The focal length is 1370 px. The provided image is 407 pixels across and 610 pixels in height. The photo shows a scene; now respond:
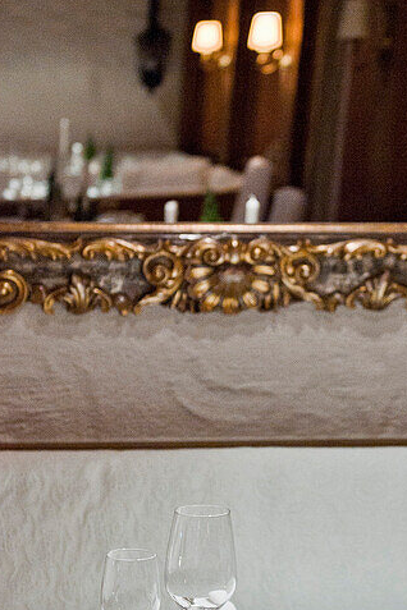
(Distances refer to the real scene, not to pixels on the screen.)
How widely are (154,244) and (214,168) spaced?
0.59 ft

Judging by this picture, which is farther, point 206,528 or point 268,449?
point 268,449

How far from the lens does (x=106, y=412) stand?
255cm

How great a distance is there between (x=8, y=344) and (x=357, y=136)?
0.75 m

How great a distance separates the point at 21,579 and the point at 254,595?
40 cm

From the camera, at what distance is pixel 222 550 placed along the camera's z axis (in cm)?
164

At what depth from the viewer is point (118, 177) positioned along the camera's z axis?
2490 mm

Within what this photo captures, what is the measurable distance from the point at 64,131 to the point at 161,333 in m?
0.41

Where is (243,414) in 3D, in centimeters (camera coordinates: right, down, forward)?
(8, 21, 258)

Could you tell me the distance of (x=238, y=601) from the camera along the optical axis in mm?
2394

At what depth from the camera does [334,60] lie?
2.52m

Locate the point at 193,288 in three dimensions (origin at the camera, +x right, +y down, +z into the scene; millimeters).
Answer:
(-17, -30, 2522)

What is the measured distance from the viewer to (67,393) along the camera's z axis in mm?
2534

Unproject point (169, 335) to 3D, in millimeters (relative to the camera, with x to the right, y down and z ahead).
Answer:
(-62, 57, 2545)

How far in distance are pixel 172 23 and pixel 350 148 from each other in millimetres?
397

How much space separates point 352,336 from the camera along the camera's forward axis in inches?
102

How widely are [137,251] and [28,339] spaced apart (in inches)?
10.1

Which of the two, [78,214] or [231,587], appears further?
[78,214]

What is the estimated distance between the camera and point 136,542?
2.38 m

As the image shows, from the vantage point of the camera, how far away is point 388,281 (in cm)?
256

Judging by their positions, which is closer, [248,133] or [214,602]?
[214,602]
